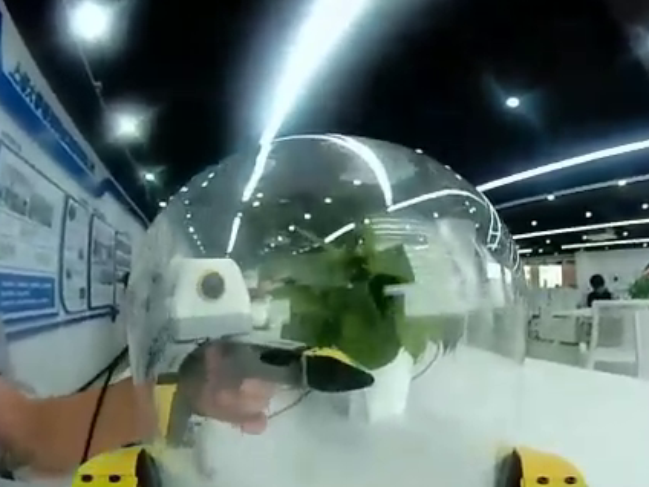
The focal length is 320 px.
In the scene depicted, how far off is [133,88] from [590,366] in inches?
162.56

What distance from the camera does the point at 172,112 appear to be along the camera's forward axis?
293.3cm

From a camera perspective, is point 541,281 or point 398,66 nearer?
point 398,66

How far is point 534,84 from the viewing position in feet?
7.16

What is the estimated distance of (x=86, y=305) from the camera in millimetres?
2685

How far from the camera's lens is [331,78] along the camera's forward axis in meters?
2.64

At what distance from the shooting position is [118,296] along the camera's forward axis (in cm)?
376.9

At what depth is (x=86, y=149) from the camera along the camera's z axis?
2.67 m

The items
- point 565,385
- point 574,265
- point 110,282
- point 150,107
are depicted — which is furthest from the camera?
point 574,265

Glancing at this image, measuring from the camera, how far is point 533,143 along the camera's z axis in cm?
297.2

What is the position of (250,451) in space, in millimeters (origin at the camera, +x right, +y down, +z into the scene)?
(-20, 53, 70)

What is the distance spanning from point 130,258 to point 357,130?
12.464 feet

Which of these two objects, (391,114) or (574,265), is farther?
(574,265)

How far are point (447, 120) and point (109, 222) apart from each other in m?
4.12

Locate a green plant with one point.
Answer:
[363,296]

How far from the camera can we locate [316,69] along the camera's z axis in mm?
2532

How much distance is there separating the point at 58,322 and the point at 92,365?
0.86 meters

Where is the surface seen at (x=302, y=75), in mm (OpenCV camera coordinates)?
(-188, -1436, 2492)
